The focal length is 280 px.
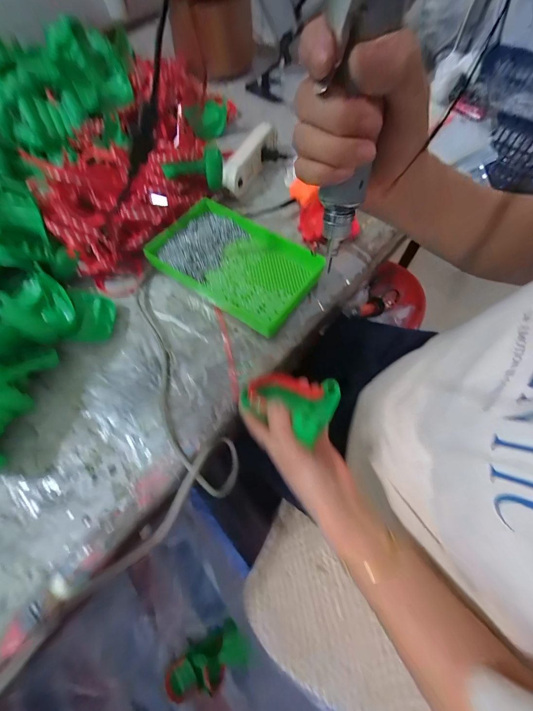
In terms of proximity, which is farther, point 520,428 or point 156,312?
point 156,312

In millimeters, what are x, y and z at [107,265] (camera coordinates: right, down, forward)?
(-243, -138, 430)

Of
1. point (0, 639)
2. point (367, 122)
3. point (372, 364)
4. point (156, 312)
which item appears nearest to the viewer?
point (367, 122)

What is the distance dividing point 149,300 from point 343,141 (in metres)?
0.359

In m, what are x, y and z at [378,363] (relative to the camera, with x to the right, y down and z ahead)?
(0.198, 0.013, 0.499)

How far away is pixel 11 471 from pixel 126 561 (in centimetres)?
17.5

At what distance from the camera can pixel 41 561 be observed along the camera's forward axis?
29.9 cm

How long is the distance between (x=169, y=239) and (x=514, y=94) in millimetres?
1782

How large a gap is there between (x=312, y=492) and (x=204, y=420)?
16.3 cm

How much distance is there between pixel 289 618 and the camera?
0.460 metres

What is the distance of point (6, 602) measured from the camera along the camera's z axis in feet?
0.928

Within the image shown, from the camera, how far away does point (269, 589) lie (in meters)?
0.477

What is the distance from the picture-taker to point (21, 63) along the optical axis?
0.584m

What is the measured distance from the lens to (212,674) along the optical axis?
0.696 meters

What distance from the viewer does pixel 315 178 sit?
0.186 meters

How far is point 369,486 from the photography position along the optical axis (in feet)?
1.157

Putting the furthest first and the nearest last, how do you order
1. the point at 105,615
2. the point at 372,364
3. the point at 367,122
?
the point at 105,615
the point at 372,364
the point at 367,122

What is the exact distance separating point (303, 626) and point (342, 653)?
63mm

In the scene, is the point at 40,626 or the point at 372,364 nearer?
the point at 40,626

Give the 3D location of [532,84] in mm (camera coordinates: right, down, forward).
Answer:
(1155, -1174, 1220)

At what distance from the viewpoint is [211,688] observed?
676 mm

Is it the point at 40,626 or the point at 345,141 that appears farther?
the point at 40,626

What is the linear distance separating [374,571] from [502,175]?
162.6 cm
